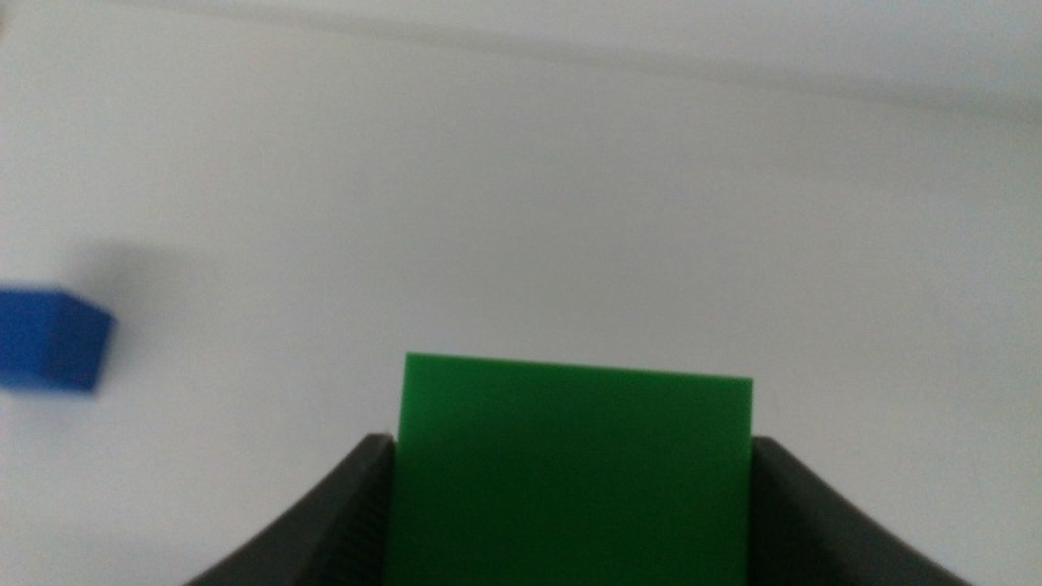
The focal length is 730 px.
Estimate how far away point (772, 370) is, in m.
0.378
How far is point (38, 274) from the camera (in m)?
0.435
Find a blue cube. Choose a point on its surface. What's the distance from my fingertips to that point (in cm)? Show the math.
Where the fingertips would meet: at (555, 494), depth ≈ 11.9 cm
Blue cube: at (56, 327), depth ≈ 38.2 cm
Forward = object depth - fingertip depth = 38.2 - 11.9 = 26.3 cm
Right of the fingertips ≈ -24.2 cm
Down from the fingertips ≈ -1.6 cm
Total distance = √(forward² + right² + down²) = √(26.3² + (-24.2)² + (-1.6)²) = 35.8 cm
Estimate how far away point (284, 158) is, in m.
0.451
